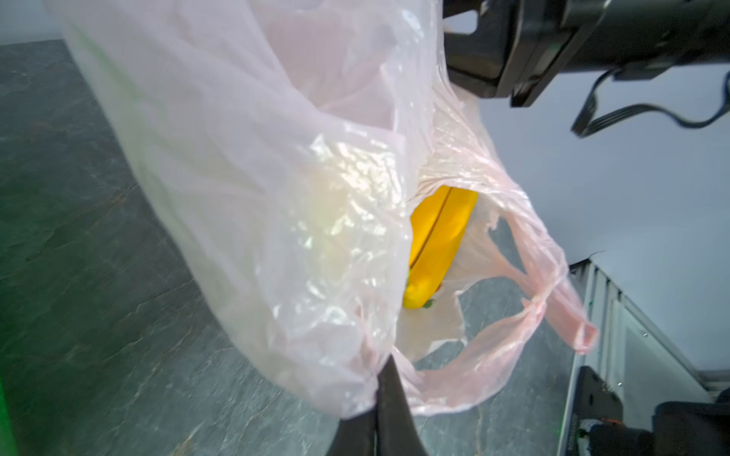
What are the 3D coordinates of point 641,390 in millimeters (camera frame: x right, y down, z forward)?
(430, 244, 401)

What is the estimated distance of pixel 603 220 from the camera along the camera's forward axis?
455mm

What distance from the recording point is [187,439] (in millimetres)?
188

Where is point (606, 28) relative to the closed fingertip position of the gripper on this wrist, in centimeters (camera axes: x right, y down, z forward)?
(9.8, -12.7, 1.0)

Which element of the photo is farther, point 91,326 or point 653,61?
point 91,326

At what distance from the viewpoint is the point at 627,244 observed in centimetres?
46.1

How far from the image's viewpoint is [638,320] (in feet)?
1.595

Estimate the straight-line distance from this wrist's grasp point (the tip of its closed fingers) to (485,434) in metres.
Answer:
0.276

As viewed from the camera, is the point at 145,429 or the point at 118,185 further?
the point at 118,185

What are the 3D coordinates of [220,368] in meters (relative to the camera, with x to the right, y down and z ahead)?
(-0.124, 0.113, 0.214)

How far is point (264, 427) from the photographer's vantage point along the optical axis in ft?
0.683

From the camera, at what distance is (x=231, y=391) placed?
0.690 feet

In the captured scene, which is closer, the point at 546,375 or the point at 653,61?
the point at 653,61

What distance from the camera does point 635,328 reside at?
471mm

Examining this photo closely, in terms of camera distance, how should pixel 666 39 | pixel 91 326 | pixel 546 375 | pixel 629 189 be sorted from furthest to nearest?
pixel 629 189 → pixel 546 375 → pixel 91 326 → pixel 666 39

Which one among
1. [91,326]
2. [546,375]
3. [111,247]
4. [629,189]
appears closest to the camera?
[91,326]

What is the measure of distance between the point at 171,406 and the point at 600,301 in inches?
25.08

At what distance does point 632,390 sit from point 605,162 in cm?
33.5

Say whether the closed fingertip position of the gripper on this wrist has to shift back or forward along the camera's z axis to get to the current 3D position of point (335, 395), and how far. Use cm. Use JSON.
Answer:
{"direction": "back", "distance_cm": 2.3}

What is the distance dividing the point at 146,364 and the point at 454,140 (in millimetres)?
265

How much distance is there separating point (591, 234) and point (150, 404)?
65.6cm

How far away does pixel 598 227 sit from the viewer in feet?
1.527

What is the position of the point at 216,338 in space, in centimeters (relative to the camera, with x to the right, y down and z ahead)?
(-13.2, 9.2, 22.2)

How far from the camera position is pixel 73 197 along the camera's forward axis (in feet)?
0.742

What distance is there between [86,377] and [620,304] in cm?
74.8

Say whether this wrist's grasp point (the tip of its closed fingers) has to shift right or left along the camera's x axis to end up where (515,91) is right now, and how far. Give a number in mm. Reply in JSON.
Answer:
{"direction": "right", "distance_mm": 77}

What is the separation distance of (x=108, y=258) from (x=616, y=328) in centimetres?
71.1
